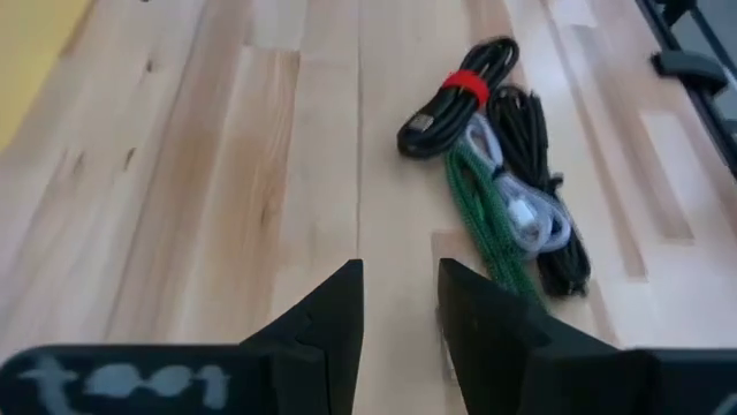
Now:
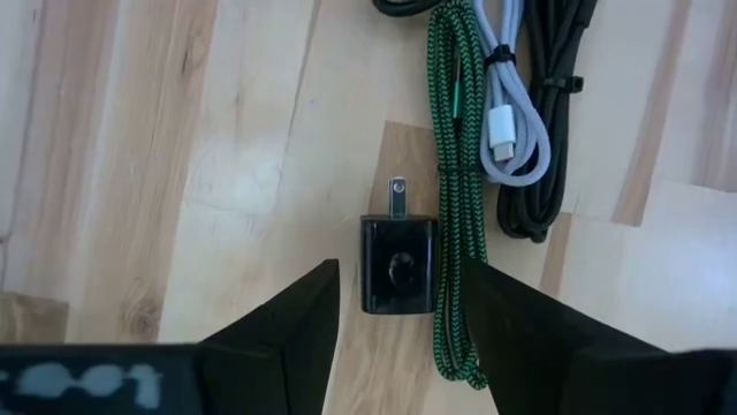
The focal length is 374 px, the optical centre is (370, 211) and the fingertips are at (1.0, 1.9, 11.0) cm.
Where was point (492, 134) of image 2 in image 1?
[516, 221]
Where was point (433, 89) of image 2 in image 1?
[462, 202]
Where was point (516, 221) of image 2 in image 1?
[560, 283]
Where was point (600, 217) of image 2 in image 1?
[617, 276]
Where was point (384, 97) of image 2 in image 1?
[423, 216]
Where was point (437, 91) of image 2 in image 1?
[465, 203]
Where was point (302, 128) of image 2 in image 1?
[366, 247]
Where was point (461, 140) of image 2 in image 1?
[495, 232]
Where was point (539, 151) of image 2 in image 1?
[558, 220]
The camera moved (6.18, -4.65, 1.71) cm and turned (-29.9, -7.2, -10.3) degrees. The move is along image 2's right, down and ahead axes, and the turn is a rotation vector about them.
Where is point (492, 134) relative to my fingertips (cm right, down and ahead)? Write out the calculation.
In image 1: (516, 221)
Lens distortion: small
With the camera's turn undone = (516, 221) rotated by (29.9, 7.2, 10.3) degrees = (610, 42)
Shift in x = 610 - 492 = 118 px
Pixels from centre = 610 - 370 = 240 px
Depth = (focal length × move right - pixels from centre × move ahead) / shift = (374 × 6.18 - 240 × 1.71) / 118 = (2311.32 - 410.4) / 118 = 1900.92 / 118 = 16.1 cm
Right of the camera = (x - centre x) × depth / focal length = (492 - 370) × 16.1 / 374 = 5.3 cm
Down from the camera = (y - centre y) × depth / focal length = (134 - 211) × 16.1 / 374 = -3.3 cm
From the fingertips = (right, down, depth) - fingertips = (5.3, -3.3, 16.1) - (1.0, 1.9, 11.0) = (4.3, -5.2, 5.1) cm
Between the fingers? no
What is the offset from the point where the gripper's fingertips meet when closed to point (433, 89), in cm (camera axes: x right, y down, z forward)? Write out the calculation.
In image 1: (462, 202)
Lens distortion: small
With the camera's turn undone = (462, 202) rotated by (29.9, 7.2, 10.3) degrees = (554, 6)
Shift in x = 554 - 433 = 121 px
Pixels from centre = 554 - 370 = 184 px
Depth = (focal length × move right - pixels from centre × move ahead) / shift = (374 × 6.18 - 184 × 1.71) / 121 = (2311.32 - 314.64) / 121 = 1996.68 / 121 = 16.5 cm
Right of the camera = (x - centre x) × depth / focal length = (433 - 370) × 16.5 / 374 = 2.8 cm
Down from the camera = (y - centre y) × depth / focal length = (89 - 211) × 16.5 / 374 = -5.4 cm
From the fingertips = (right, down, depth) - fingertips = (2.8, -5.4, 16.5) - (1.0, 1.9, 11.0) = (1.8, -7.3, 5.5) cm
Between the fingers? no
